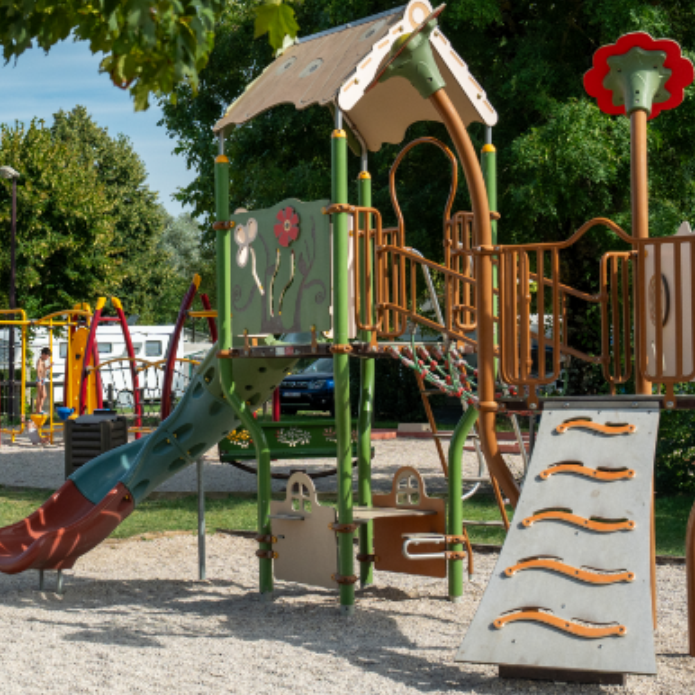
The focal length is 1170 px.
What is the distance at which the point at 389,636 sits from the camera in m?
7.37

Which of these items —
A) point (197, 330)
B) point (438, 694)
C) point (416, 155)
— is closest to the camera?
point (438, 694)

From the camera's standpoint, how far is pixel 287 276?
869 centimetres

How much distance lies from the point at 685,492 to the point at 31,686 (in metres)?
9.56

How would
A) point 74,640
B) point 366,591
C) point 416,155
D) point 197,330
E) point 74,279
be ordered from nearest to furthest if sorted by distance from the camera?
1. point 74,640
2. point 366,591
3. point 416,155
4. point 74,279
5. point 197,330

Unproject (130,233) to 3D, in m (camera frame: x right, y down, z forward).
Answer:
(-9.53, -5.02, 52.24)

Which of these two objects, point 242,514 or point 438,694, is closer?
point 438,694

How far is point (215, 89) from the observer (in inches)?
723

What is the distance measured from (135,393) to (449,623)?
1551cm

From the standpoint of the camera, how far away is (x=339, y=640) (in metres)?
7.28

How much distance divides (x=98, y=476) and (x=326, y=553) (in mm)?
2405

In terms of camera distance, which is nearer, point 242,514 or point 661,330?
point 661,330

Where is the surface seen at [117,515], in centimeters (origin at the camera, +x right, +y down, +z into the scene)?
(-183, 134, 939)

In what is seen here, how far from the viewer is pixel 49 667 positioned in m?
6.61

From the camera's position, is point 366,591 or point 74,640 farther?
point 366,591

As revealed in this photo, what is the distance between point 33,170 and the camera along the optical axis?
3893cm

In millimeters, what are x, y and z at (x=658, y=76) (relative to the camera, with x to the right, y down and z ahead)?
(1966, -1717, 7353)

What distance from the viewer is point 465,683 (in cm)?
611

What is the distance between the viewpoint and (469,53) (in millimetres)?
14796

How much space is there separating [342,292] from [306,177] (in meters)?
7.41

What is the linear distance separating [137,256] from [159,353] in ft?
35.9

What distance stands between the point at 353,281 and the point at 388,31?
1.79 meters

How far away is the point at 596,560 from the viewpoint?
6.16 m
